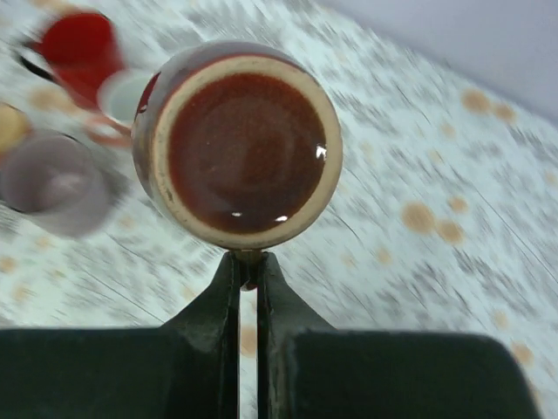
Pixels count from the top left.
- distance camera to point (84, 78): 40.7 cm
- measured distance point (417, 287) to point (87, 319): 35.6 cm
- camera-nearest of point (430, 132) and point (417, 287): point (417, 287)
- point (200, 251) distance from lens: 41.6 cm
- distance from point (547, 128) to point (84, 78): 58.9 cm
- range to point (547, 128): 52.7 cm
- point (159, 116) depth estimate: 9.5 cm
